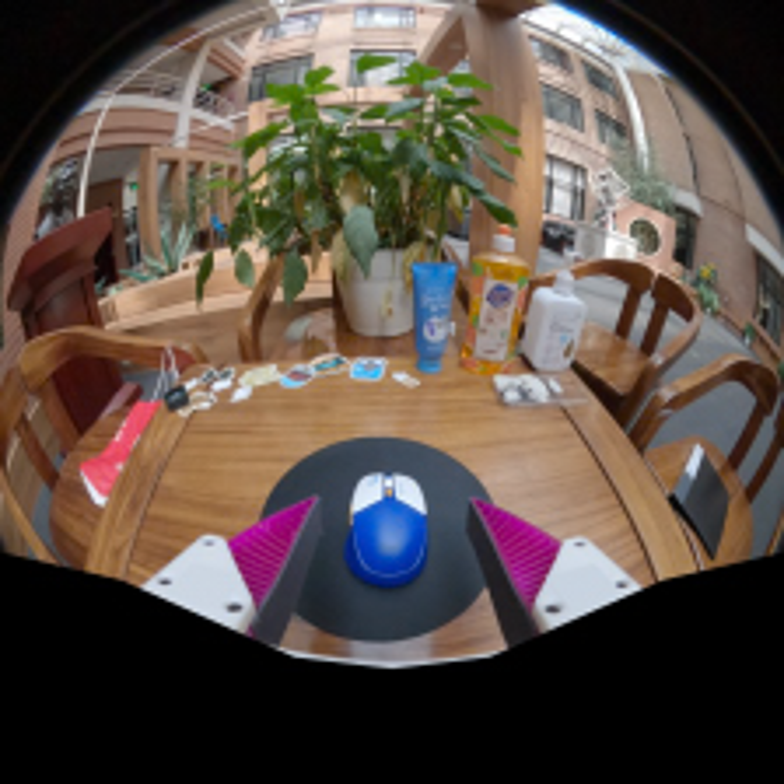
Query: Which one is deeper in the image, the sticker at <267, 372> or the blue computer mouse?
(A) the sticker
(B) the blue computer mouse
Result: (A) the sticker
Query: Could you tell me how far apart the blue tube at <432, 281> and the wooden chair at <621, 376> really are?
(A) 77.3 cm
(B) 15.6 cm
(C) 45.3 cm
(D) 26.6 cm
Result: (A) 77.3 cm
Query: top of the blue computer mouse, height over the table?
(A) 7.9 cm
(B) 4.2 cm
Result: (B) 4.2 cm
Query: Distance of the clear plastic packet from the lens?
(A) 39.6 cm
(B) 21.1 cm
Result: (A) 39.6 cm
